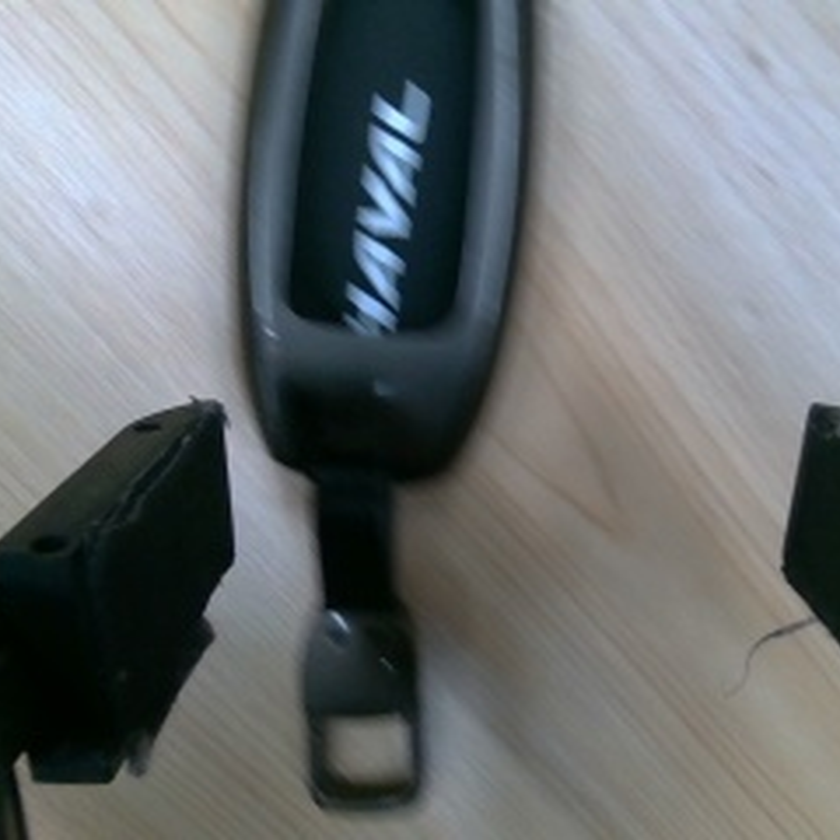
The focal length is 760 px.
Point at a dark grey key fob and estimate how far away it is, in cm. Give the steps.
Location: (393, 78)
Edges: (253, 393), (476, 407)
Size in pixels = √((476 - 253)² + (407 - 393)²) = 223 px
True size ≈ 3.1 cm
Distance = focal length · true size / size in pixels = 760 · 3.1 / 223 = 10.6 cm
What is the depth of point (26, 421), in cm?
12.4
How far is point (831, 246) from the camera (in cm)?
12.1
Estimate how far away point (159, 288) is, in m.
0.12
